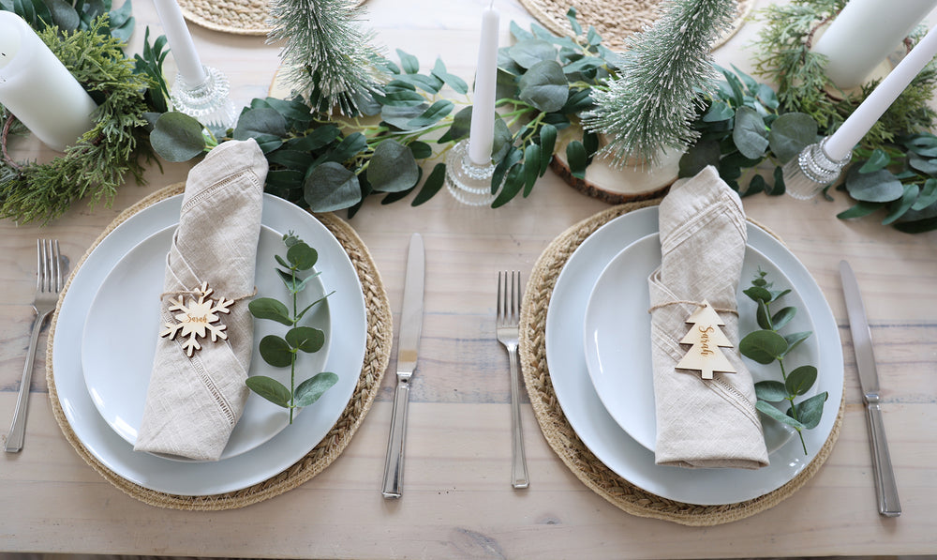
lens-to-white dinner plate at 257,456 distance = 54.4 centimetres
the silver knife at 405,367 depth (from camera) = 58.6 centimetres
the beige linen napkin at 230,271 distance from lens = 54.8 centimetres
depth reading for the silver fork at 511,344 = 59.8 centimetres
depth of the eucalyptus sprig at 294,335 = 52.6 centimetres
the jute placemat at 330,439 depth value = 56.1 centimetres
